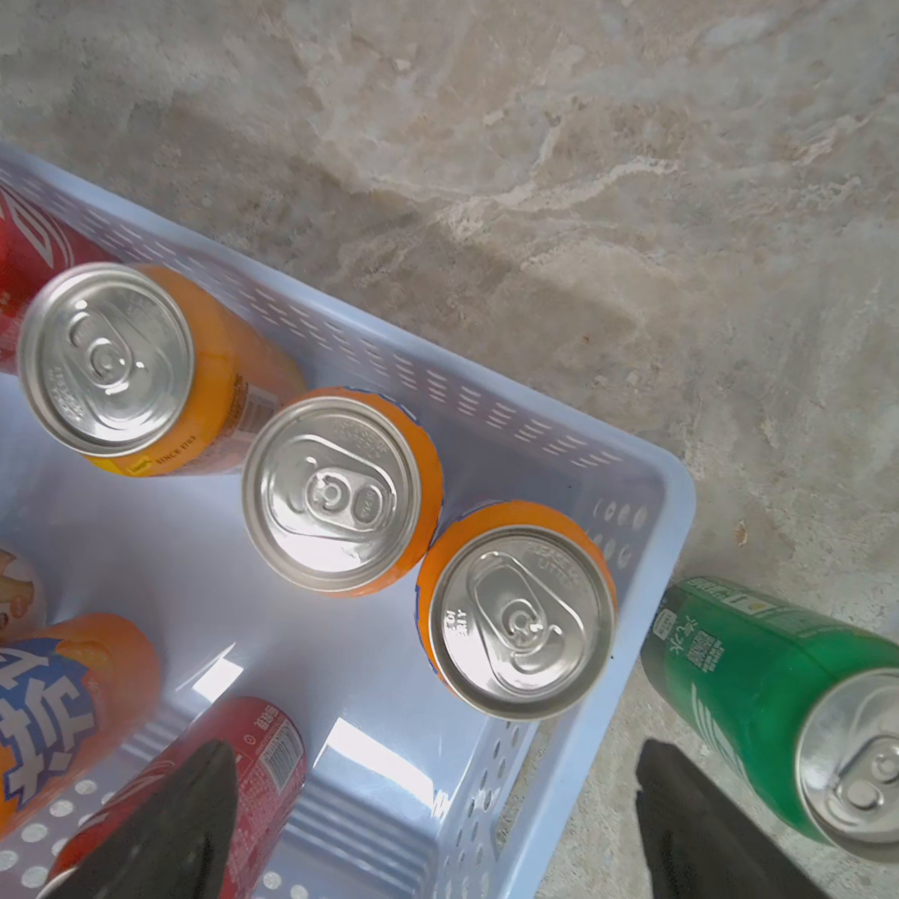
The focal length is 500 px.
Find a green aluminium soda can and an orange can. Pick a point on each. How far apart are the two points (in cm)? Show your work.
Green aluminium soda can: at (854, 744), depth ~ 15.0 cm
Orange can: at (514, 578), depth ~ 15.1 cm
Offset in the image plane ~ 11.1 cm
Depth offset = 15.1 - 15.0 = 0.1 cm
Total distance = sqrt(offset in the image plane**2 + depth offset**2) = sqrt(11.1**2 + 0.1**2) = 11.1 cm
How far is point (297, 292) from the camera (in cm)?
18.6
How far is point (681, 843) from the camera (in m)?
0.079
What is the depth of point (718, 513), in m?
0.261
